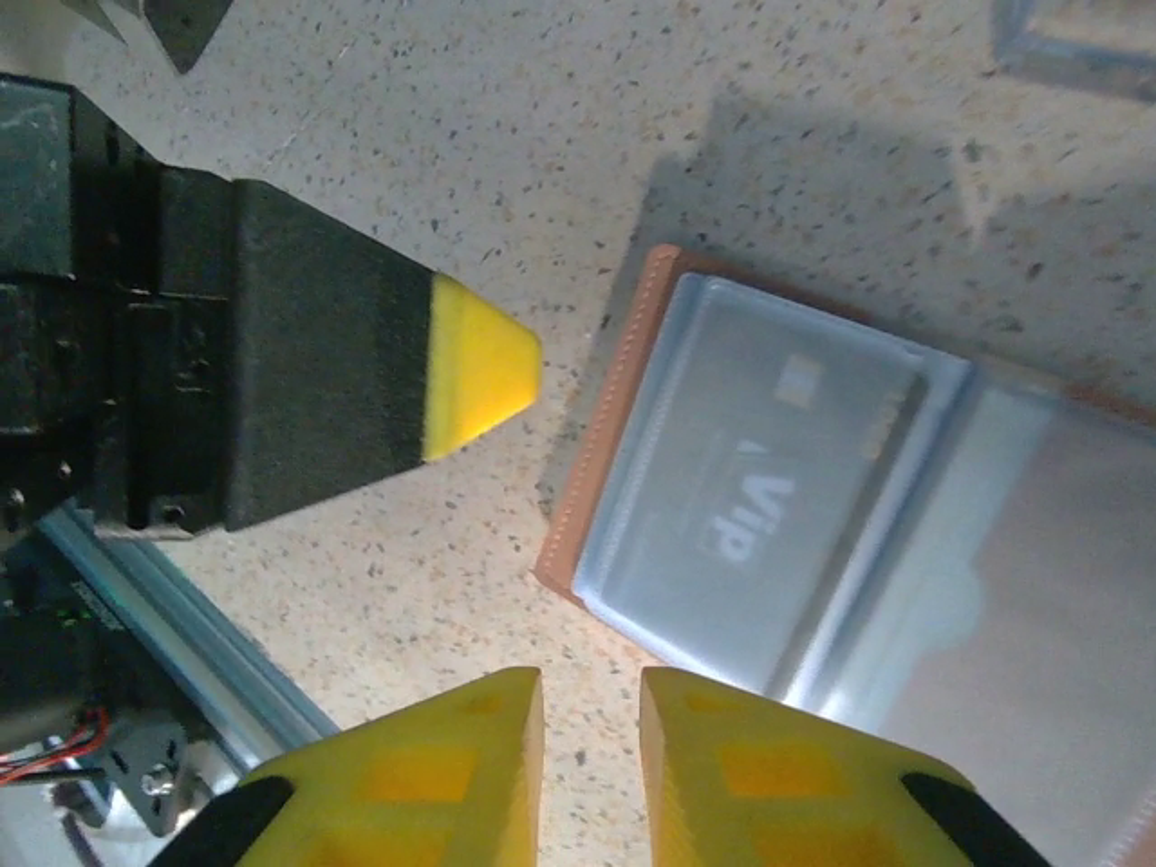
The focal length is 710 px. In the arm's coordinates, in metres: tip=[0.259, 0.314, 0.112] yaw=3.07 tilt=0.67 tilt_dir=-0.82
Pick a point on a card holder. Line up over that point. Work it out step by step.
Card holder: pixel (1012, 598)
Going straight down, the gripper lands at: (773, 577)
Offset right in the image ~ 0.049 m
Offset up in the image ~ 0.001 m
Image right, in the arm's axes = (cos(yaw), sin(yaw)) = (cos(3.07), sin(3.07)) = (-0.997, 0.072)
Image up, in the arm's axes = (-sin(yaw), cos(yaw)) = (-0.072, -0.997)
Move = offset right * image right + offset up * image up = 0.049 * (-0.997, 0.072) + 0.001 * (-0.072, -0.997) = (-0.049, 0.003) m
Goal = tip + move = (0.259, 0.314) + (-0.049, 0.003) = (0.210, 0.317) m
Distance to move = sqrt((-0.049)**2 + 0.003**2) = 0.049 m
Lined up before moving (within 0.02 m)? 0.049 >= 0.02, so no
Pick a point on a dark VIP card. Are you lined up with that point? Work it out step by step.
Dark VIP card: pixel (759, 486)
Going straight down, the gripper lands at: (773, 577)
Offset right in the image ~ -0.003 m
Offset up in the image ~ 0.022 m
Image right, in the arm's axes = (cos(yaw), sin(yaw)) = (cos(3.07), sin(3.07)) = (-0.997, 0.072)
Image up, in the arm's axes = (-sin(yaw), cos(yaw)) = (-0.072, -0.997)
Move = offset right * image right + offset up * image up = -0.003 * (-0.997, 0.072) + 0.022 * (-0.072, -0.997) = (0.001, -0.022) m
Goal = tip + move = (0.259, 0.314) + (0.001, -0.022) = (0.260, 0.292) m
Distance to move = sqrt(0.001**2 + (-0.022)**2) = 0.022 m
Lined up (within 0.02 m)? 0.022 >= 0.02, so no
